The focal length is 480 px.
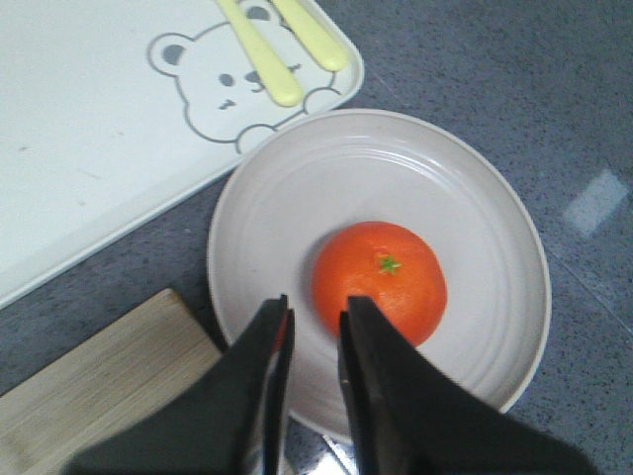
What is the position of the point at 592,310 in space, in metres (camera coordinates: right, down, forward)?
(0.177, 0.061, 0.314)

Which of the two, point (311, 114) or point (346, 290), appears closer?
point (346, 290)

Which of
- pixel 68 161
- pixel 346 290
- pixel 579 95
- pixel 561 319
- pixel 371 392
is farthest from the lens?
pixel 579 95

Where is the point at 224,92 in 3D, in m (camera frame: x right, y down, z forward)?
(-0.062, -0.082, 0.324)

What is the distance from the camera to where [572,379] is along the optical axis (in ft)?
0.97

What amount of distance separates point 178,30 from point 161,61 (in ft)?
0.10

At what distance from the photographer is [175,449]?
0.06 meters

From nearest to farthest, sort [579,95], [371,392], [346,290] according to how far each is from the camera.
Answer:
1. [371,392]
2. [346,290]
3. [579,95]

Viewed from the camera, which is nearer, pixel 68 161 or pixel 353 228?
pixel 353 228

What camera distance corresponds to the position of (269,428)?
87 mm

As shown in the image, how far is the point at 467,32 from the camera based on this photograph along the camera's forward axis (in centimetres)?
38.7

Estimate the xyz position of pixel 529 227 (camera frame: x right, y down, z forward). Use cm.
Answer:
(13.0, 0.7, 29.9)

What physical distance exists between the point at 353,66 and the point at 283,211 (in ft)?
0.40

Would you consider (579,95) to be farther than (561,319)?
Yes

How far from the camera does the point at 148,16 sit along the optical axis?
1.103 feet

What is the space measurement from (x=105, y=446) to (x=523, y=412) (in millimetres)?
278

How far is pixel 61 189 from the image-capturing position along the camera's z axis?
10.98 inches

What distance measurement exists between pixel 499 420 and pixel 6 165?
298 mm

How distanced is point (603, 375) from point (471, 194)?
135mm

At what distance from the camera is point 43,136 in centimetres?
29.0

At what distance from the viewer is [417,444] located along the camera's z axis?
6.2 centimetres

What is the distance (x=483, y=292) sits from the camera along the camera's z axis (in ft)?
0.99

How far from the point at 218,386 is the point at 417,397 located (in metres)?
0.03
